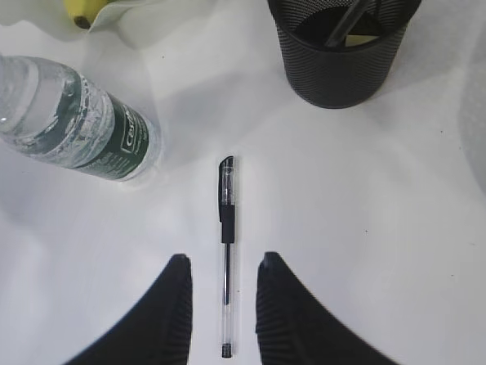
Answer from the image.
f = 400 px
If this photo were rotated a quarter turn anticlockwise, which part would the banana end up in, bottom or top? bottom
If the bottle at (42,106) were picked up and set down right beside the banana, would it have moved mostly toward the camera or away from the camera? away from the camera
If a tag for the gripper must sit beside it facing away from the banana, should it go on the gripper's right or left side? right
